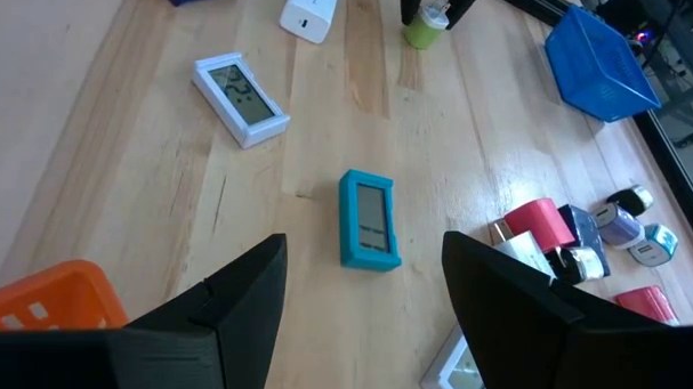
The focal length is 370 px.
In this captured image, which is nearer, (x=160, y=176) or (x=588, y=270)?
(x=160, y=176)

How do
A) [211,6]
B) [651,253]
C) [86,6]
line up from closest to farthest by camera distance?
[86,6]
[211,6]
[651,253]

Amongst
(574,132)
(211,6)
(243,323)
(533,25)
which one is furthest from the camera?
(533,25)

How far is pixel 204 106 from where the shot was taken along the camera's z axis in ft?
0.78

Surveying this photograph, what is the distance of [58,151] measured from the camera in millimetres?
186

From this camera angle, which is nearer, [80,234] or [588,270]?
[80,234]

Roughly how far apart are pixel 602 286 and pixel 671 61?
3.79 metres

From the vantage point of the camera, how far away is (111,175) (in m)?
0.19

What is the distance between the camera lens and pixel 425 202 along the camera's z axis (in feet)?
0.95

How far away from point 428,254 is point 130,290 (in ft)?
0.62

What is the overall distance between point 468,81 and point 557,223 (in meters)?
0.18

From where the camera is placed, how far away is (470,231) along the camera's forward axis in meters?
0.30

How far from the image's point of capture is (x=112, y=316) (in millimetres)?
118

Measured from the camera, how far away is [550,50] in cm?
53.4

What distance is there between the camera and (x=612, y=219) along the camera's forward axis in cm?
35.6

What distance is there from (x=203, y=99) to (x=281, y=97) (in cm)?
5.6

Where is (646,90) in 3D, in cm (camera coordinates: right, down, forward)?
(39.3, -13.6, 48.7)

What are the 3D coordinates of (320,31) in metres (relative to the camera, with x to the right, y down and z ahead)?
(-0.022, -0.137, 0.308)

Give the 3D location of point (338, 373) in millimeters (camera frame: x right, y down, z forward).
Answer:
(-4, 98, 204)

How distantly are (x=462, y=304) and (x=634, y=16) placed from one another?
3724 mm

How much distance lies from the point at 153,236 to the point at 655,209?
55.5 centimetres

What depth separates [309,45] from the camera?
31.3 cm

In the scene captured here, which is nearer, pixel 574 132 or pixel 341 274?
pixel 341 274
